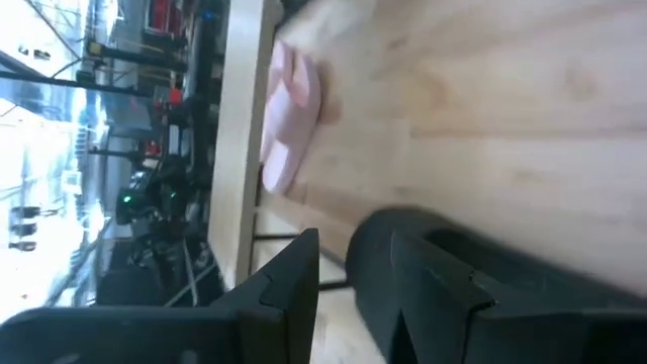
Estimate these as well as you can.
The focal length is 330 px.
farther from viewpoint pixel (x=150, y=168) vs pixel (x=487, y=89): pixel (x=150, y=168)
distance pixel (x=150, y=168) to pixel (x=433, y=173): 64 centimeters
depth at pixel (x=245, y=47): 34 centimeters
